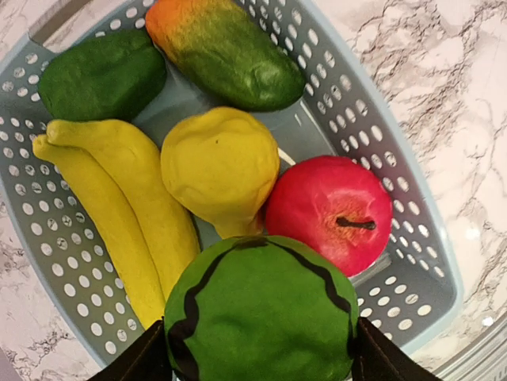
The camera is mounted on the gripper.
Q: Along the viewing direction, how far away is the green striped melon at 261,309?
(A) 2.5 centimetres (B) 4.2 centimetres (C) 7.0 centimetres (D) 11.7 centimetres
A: C
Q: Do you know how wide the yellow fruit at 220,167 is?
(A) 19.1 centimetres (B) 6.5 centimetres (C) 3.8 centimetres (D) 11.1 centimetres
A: B
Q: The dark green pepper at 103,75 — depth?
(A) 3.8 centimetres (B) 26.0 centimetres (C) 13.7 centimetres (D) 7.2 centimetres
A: C
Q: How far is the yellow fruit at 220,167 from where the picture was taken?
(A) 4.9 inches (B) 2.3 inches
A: A
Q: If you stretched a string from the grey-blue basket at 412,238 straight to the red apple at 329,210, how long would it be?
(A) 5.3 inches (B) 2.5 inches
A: B
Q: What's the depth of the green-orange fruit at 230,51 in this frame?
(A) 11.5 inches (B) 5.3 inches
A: B
